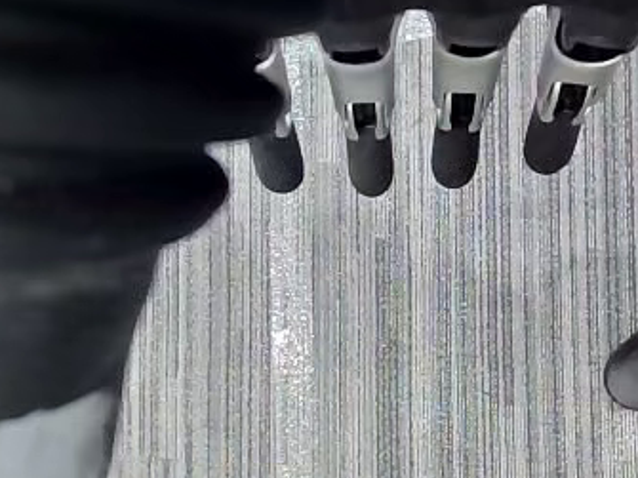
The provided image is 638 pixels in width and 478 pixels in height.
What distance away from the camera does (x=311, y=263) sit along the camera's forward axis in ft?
2.078

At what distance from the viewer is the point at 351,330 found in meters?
0.611

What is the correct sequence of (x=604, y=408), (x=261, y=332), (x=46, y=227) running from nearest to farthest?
1. (x=46, y=227)
2. (x=604, y=408)
3. (x=261, y=332)

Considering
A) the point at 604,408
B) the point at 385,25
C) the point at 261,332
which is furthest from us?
the point at 261,332

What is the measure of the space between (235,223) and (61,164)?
617 millimetres

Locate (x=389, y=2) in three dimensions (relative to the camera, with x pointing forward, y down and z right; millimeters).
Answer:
(83, -33, 10)

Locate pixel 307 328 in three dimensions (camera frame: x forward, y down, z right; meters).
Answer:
(0.629, 0.099, -0.012)

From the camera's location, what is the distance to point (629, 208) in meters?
0.533

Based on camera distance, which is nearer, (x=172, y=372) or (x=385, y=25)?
(x=385, y=25)

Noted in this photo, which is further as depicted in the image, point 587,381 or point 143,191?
point 587,381

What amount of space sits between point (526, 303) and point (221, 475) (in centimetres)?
39.1

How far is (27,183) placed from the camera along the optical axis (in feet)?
0.182

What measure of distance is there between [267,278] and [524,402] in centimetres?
30.3

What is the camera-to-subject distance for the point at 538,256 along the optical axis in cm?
55.4

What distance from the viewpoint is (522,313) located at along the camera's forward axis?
55.3 centimetres

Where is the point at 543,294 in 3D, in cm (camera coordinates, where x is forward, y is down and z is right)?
(54.9, 5.4, 22.1)

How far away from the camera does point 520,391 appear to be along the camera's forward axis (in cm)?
54.8

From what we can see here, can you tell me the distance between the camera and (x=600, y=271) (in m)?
0.535

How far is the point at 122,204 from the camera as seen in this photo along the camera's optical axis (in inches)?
2.35

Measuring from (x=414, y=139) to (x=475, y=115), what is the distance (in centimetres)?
45.2

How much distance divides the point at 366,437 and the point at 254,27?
58.9 centimetres

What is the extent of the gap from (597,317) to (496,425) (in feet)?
0.476

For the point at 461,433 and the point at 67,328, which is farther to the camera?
the point at 461,433
